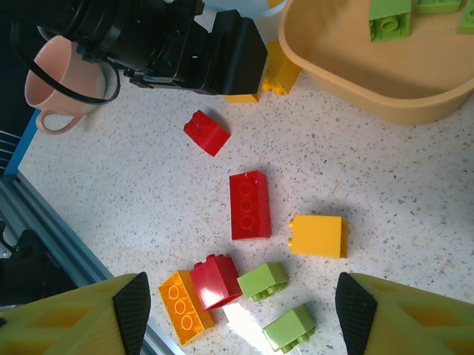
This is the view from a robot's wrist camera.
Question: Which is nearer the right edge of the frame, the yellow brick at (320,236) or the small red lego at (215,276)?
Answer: the yellow brick

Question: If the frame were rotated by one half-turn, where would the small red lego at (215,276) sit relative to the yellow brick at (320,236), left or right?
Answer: right

